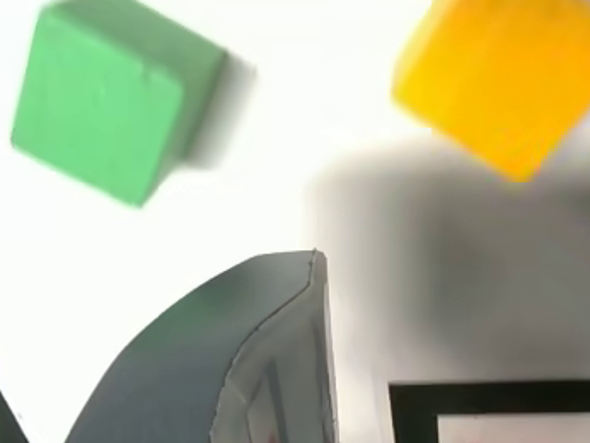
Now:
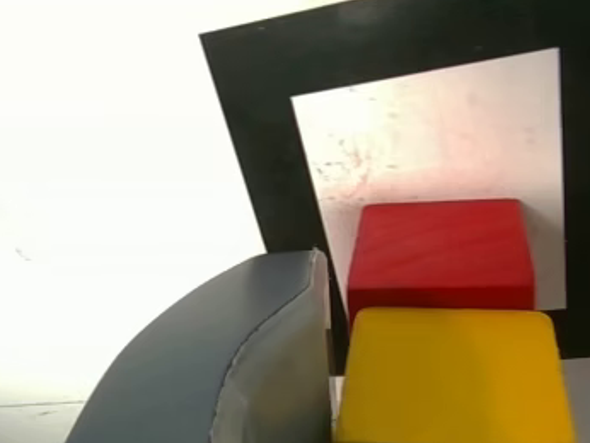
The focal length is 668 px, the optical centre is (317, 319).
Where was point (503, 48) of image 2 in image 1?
[568, 411]
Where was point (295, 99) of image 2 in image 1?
[439, 418]
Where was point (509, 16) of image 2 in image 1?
[574, 398]
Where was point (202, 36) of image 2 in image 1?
[390, 384]
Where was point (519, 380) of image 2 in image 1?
out of view
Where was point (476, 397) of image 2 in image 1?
out of view
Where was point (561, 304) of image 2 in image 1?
out of view
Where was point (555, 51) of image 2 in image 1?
out of view
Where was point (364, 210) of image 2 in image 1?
out of view
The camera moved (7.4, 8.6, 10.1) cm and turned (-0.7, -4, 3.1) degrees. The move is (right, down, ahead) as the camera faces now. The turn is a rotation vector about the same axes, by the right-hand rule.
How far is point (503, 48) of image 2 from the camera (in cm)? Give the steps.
Match in image 1: (568, 411)
Lens distortion: small
Without the rotation = (568, 411) rotated by (0.7, 4, -3.1) degrees = (627, 390)
Shift in y = 390 − 48 = 342 px
Pixels from centre = 390 − 319 = 71 px
Depth = (focal length × move down − pixels from centre × move ahead) / shift = (668 × 8.6 − 71 × 10.1) / 342 = (5744.8 − 717.1) / 342 = 5027.7 / 342 = 14.7 cm
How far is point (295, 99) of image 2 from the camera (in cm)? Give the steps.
Match in image 1: (439, 418)
Lens distortion: small
Without the rotation = (439, 418) rotated by (0.7, 4, -3.1) degrees = (493, 403)
Shift in y = 403 − 99 = 304 px
Pixels from centre = 403 − 319 = 84 px
Depth = (focal length × move down − pixels from centre × move ahead) / shift = (668 × 8.6 − 84 × 10.1) / 304 = (5744.8 − 848.4) / 304 = 4896.4 / 304 = 16.1 cm
